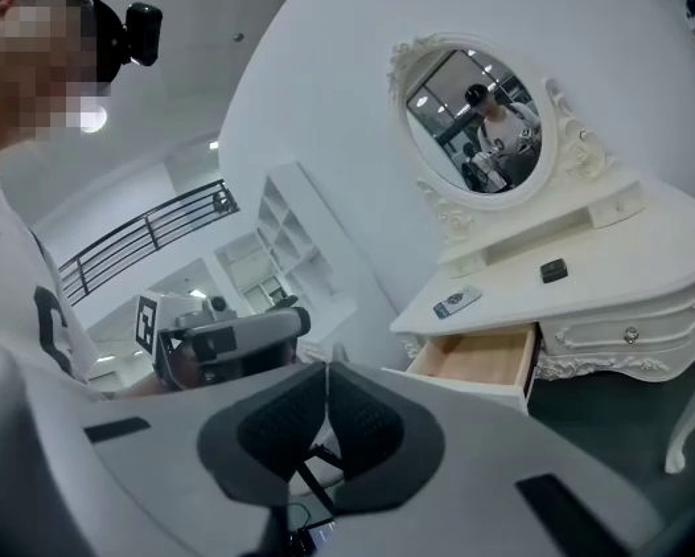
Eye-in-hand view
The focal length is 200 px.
How far is the open drawer at (x=477, y=357) from where the picture was taken (meters)? Return JSON. Answer: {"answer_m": 0.524}
What's the camera depth reading for the spot at (x=200, y=201) (meters)? Return JSON. Answer: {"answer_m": 3.062}
Need the closer of the spot at (x=402, y=139) and the spot at (x=367, y=208) to the camera. Return JSON. Answer: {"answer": "spot at (x=402, y=139)"}
Of the spot at (x=395, y=164) and the spot at (x=360, y=171), which is a longer way from the camera? Return JSON. Answer: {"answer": "spot at (x=360, y=171)"}
Tell me the distance from the viewpoint to the spot at (x=179, y=197). Give it in meters. Return JSON. Answer: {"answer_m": 2.857}
Give the depth of the spot at (x=193, y=323) relative to the camera. Give it in meters. Return JSON. Answer: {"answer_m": 0.143}
